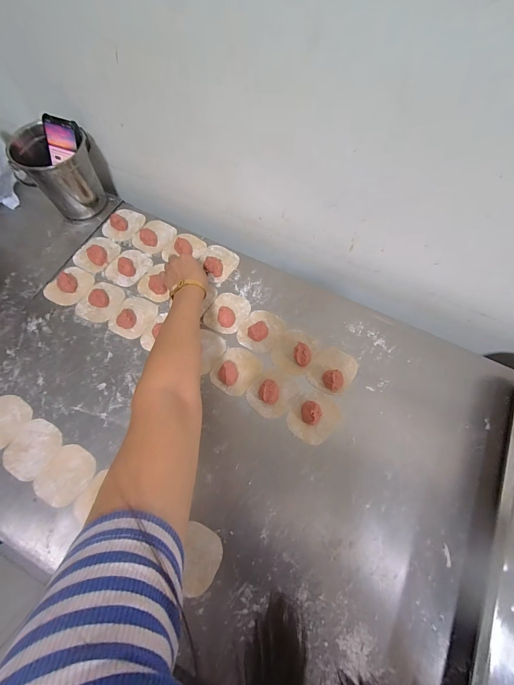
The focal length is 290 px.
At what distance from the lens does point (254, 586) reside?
1.316ft

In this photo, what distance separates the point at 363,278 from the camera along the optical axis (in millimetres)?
586

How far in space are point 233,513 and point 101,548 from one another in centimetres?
30.8

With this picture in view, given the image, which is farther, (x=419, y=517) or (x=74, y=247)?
(x=74, y=247)

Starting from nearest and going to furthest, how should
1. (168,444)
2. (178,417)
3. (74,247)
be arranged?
1. (168,444)
2. (178,417)
3. (74,247)

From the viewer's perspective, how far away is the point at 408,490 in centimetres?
44.6

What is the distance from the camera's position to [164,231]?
61.9 cm

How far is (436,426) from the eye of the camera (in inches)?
19.10

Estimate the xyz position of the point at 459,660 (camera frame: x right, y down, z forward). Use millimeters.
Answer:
(258, 406, 370)

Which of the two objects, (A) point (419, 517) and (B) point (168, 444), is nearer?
(B) point (168, 444)

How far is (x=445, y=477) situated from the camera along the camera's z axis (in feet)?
1.492

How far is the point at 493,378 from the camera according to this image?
0.511m

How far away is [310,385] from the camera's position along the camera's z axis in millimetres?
509

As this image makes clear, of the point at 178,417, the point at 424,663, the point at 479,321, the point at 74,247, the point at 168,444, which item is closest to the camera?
the point at 168,444

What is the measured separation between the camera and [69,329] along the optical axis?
545 millimetres

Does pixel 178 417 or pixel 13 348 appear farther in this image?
pixel 13 348

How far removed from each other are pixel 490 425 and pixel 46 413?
739 millimetres

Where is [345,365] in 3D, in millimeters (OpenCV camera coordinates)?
(160, 41, 523)

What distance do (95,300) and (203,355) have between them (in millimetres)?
232

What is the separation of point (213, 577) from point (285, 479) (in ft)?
0.532

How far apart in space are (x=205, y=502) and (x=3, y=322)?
50.8 centimetres

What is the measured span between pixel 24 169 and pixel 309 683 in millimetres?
928

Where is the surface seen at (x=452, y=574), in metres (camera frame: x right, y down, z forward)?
(0.274, 0.326, 0.407)
